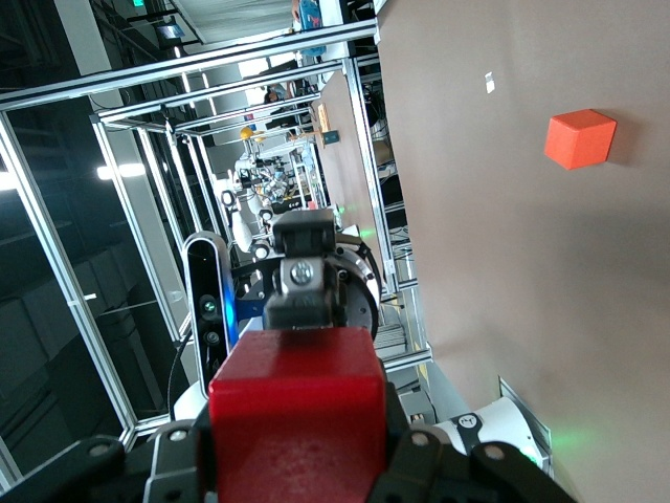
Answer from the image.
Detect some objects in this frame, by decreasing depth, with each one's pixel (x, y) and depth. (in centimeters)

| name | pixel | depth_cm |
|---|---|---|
| aluminum frame | [351, 68] | 180.7 |
| aluminum frame | [404, 361] | 156.3 |
| aluminum frame | [143, 428] | 151.0 |
| aluminum frame | [102, 82] | 121.8 |
| aluminum frame | [12, 154] | 118.5 |

